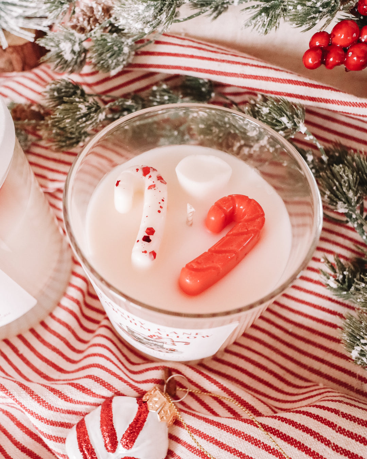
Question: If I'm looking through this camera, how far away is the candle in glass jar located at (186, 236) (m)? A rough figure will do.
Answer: Roughly 0.22 m.

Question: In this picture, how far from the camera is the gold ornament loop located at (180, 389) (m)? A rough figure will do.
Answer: I'd say 0.23 m.

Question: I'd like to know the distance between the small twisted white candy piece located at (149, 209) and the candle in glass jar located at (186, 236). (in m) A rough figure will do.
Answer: About 0.02 m apart.

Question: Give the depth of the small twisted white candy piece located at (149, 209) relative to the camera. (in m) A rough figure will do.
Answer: Roughly 0.21 m.

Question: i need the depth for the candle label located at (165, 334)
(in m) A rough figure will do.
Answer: The candle label located at (165, 334) sits about 0.20 m away.

